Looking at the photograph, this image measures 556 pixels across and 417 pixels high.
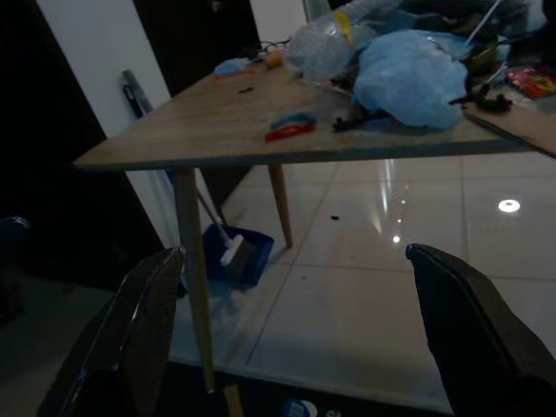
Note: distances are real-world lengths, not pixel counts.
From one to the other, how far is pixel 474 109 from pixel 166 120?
58.1 cm

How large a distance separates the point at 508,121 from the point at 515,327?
0.39m

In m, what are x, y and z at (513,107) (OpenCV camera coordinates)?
(0.256, -0.110, 0.424)

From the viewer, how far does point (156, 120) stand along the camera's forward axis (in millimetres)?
807

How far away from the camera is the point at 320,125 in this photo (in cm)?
54.2

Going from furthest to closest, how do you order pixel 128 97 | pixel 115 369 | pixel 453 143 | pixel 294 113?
1. pixel 128 97
2. pixel 294 113
3. pixel 453 143
4. pixel 115 369

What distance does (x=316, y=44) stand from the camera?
52.3 cm

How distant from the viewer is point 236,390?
3.367 feet

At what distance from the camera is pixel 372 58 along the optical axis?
47.2 centimetres

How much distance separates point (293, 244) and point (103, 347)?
1.45m

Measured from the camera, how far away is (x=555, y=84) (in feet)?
1.44

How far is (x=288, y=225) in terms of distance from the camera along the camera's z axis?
138.7cm

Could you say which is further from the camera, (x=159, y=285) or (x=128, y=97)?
(x=128, y=97)

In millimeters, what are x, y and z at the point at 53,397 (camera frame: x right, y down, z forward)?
(-37, 31, 62)

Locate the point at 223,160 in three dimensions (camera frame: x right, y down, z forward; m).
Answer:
(-0.079, -0.069, 0.553)

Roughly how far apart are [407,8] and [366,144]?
0.22m

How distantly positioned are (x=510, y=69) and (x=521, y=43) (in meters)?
0.05

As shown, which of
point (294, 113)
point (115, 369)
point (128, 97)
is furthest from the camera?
point (128, 97)

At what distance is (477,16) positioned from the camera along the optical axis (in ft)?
1.73

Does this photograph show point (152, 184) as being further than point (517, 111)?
Yes

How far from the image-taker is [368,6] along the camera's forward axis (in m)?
0.51

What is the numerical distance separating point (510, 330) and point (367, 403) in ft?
3.17

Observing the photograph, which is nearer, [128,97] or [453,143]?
[453,143]
